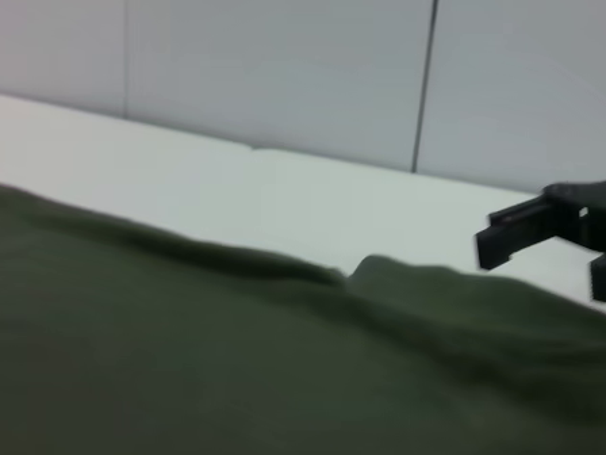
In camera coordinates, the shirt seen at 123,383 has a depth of 43.1 centimeters.
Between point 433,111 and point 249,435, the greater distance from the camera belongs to point 433,111.
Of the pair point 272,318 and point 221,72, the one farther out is point 221,72.
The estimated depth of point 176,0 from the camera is 97.1 centimeters.
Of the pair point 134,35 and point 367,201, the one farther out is point 134,35.
